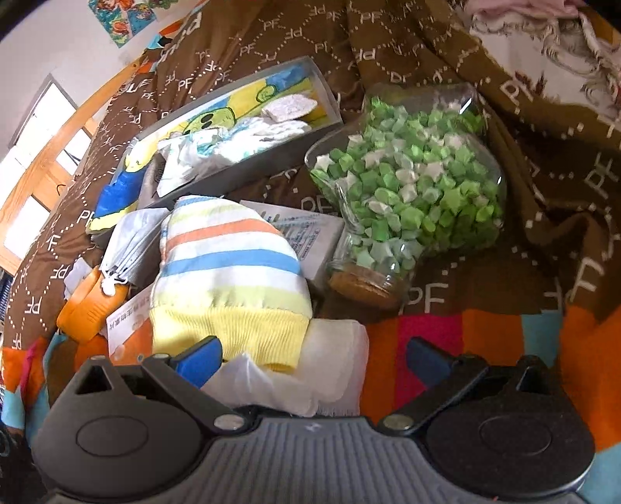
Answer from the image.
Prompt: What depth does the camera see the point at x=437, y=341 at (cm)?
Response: Approx. 15.4 cm

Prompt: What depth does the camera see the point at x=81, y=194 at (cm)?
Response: Approx. 35.1 cm

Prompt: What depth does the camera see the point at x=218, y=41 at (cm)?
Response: Approx. 42.7 cm

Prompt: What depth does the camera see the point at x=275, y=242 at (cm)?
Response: Approx. 18.1 cm

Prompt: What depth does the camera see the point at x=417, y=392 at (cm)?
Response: Approx. 14.1 cm

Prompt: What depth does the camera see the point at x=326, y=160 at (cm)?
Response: Approx. 20.0 cm

